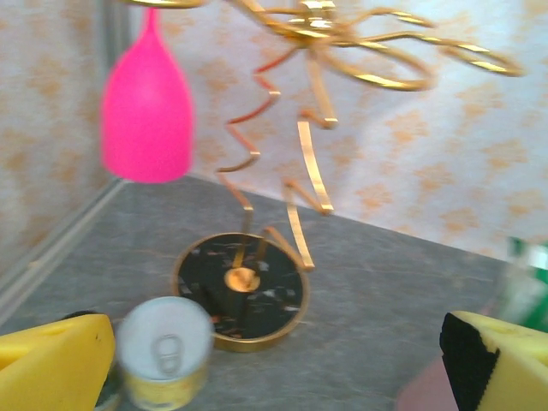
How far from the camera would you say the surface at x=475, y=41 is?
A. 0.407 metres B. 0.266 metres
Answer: A.
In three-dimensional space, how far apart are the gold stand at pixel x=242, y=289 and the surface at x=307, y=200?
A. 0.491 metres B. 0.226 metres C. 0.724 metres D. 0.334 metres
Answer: B.
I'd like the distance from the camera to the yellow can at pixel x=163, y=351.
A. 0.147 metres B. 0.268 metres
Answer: B.
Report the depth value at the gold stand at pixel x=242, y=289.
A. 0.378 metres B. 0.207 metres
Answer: A.
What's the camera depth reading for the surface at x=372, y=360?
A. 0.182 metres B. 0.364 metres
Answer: B.
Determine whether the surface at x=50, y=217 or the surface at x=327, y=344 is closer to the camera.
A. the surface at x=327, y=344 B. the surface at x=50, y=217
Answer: A.
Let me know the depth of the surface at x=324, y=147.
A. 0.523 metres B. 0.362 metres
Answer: A.
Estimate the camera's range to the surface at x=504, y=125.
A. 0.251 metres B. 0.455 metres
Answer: B.
